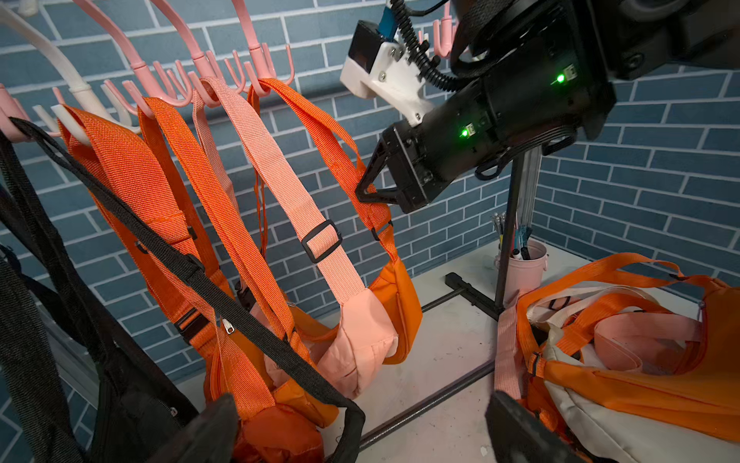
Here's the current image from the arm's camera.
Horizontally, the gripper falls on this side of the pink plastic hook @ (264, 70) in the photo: right
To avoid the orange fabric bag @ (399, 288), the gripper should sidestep left.
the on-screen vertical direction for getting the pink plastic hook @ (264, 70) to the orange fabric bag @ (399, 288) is down
